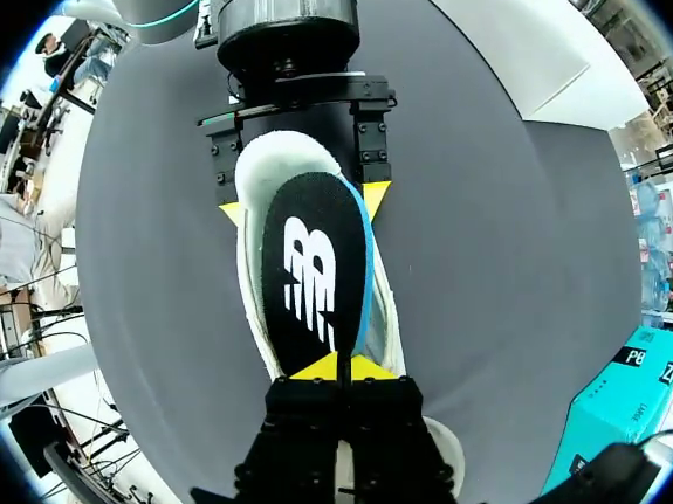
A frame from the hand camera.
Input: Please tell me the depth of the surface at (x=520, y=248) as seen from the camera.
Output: That's 20.0 cm.
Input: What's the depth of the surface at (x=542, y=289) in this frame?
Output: Close to 19.6 cm.
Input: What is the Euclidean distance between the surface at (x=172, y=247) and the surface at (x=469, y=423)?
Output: About 37.2 cm.
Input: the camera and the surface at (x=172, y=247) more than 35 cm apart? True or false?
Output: false
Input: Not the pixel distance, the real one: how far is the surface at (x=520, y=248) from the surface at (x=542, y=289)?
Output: It's about 5.7 cm.
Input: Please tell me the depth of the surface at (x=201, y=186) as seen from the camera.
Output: Roughly 21.7 cm from the viewpoint.
